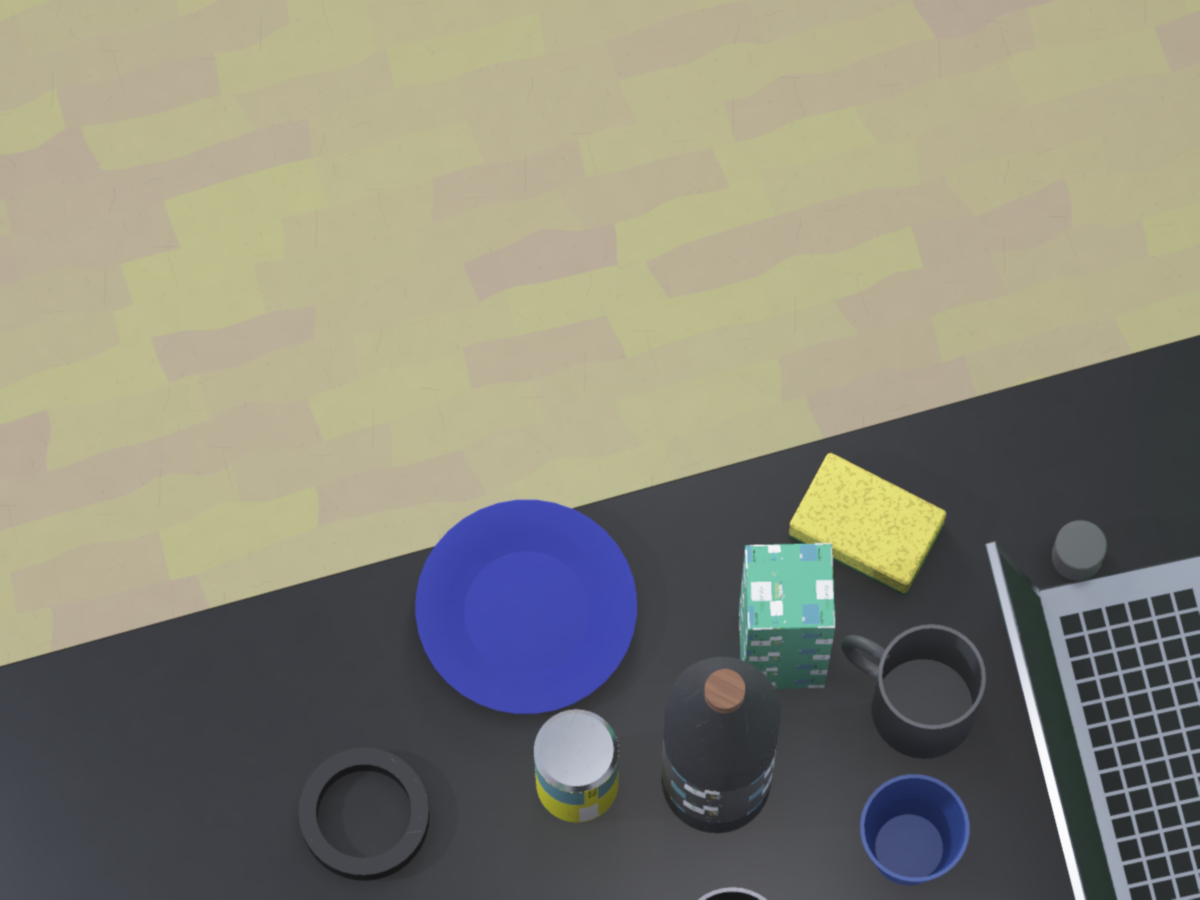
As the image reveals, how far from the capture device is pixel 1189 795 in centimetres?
376.2

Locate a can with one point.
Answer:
(576, 765)

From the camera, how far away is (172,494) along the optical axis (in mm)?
4799

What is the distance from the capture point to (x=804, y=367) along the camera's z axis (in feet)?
15.863

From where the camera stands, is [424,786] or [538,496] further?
[538,496]

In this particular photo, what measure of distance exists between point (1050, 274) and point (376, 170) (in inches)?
27.84

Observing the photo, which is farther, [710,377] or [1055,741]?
[710,377]

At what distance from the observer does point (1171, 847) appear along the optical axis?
375.0 centimetres

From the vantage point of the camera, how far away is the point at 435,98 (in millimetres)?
4920

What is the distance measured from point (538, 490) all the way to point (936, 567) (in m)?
1.028

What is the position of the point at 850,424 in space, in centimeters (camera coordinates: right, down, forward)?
(25.6, -2.6, 481.8)

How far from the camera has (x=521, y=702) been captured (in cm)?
377.9

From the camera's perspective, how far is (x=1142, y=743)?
3.774m

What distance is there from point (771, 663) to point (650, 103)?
1.315 metres

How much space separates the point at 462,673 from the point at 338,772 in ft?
0.421

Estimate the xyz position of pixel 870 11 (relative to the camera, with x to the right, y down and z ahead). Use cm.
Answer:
(28.4, -46.1, 494.6)

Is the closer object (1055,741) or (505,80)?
(1055,741)

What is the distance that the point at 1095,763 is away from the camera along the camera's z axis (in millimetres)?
3770
